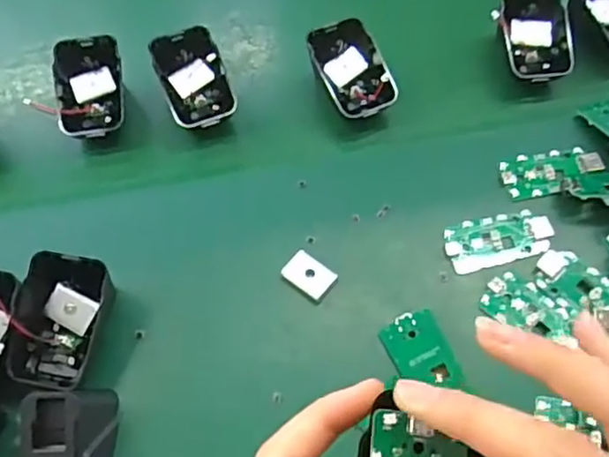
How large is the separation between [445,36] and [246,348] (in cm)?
28.6

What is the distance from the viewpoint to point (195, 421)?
1.128 feet

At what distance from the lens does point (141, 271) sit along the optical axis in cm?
38.0

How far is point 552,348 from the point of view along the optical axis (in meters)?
0.19

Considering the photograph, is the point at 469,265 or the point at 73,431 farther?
the point at 469,265

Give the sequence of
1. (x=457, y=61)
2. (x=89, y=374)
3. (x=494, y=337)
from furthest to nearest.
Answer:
(x=457, y=61) > (x=89, y=374) > (x=494, y=337)

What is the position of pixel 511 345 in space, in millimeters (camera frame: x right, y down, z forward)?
(64, 36, 194)

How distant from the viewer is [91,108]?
429mm

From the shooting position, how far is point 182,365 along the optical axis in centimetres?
35.3

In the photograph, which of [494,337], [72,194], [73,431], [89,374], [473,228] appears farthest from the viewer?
[72,194]

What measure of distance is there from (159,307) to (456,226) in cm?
18.6

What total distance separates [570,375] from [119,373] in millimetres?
245

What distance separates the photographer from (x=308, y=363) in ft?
1.17

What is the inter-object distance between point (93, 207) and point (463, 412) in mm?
306

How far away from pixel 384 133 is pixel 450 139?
0.04m

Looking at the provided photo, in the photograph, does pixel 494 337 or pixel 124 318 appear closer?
pixel 494 337

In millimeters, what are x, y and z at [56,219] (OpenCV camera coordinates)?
(-166, -6, 419)

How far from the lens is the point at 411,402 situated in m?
0.20

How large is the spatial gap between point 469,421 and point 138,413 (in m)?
0.21

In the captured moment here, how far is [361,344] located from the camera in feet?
1.17

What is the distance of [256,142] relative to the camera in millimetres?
426

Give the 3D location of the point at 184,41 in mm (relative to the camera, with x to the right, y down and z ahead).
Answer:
(-84, -130, 434)

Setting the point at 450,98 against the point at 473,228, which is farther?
the point at 450,98
